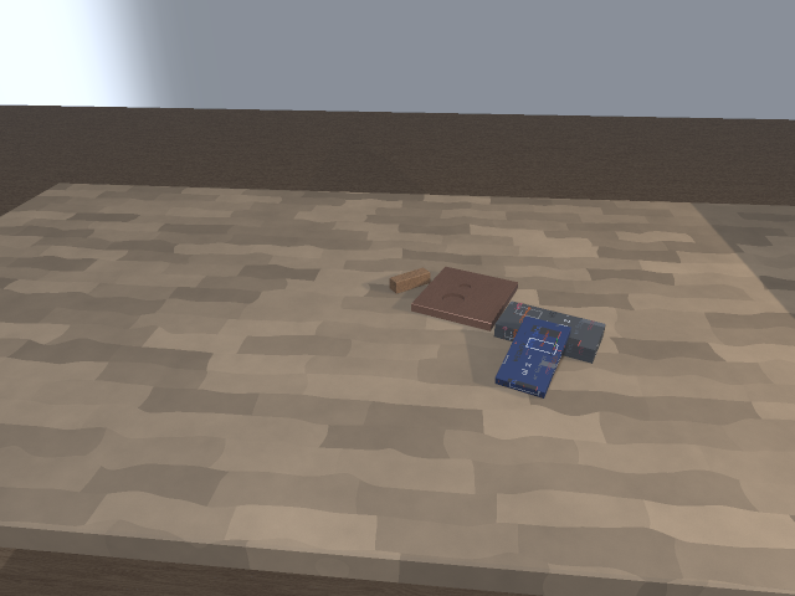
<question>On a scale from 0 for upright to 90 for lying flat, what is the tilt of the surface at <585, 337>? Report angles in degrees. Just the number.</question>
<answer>90</answer>
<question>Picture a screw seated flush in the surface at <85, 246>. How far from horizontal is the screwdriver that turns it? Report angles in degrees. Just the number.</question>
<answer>90</answer>
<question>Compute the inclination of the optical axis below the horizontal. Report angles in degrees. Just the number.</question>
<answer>31</answer>
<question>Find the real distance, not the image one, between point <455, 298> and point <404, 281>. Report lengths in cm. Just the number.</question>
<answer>6.8</answer>
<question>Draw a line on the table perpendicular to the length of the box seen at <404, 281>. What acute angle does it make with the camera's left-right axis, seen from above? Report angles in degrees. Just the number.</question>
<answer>58</answer>
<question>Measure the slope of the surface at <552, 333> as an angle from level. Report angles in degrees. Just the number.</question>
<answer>12</answer>
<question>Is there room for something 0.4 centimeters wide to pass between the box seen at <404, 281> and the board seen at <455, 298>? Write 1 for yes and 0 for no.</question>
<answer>1</answer>
